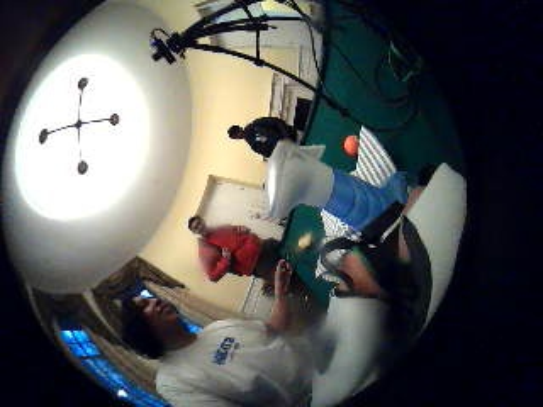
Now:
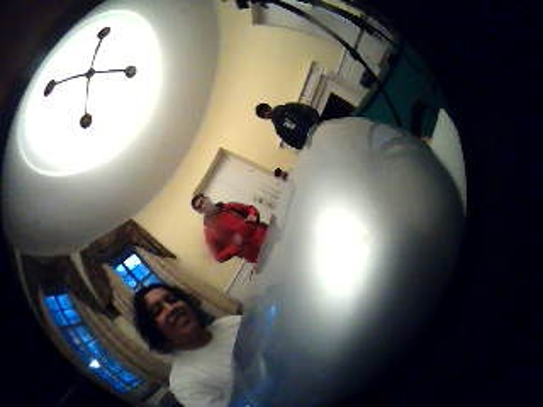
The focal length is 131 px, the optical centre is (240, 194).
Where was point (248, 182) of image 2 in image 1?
[240, 200]
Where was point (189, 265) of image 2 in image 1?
[198, 292]
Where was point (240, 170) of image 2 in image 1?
[230, 191]
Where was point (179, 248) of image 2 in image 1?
[185, 276]
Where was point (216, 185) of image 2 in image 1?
[212, 210]
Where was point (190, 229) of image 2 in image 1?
[195, 257]
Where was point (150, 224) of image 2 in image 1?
[155, 258]
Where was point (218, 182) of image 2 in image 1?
[212, 206]
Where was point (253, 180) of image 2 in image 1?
[244, 197]
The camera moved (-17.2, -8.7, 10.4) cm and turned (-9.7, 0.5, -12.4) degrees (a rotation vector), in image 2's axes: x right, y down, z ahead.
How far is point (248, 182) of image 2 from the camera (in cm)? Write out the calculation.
Same point in image 1: (240, 200)
Lens distortion: small
Without the rotation = (240, 200) rotated by (9.7, -0.5, 12.4) degrees = (240, 178)
Disparity in x = 240 - 248 = -8 px, too small to triangulate
Estimated depth ≈ 326.7 cm
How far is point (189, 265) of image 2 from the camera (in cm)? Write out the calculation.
Same point in image 1: (198, 292)
Lens distortion: too large to triangulate
Estimated depth ≈ 229.3 cm
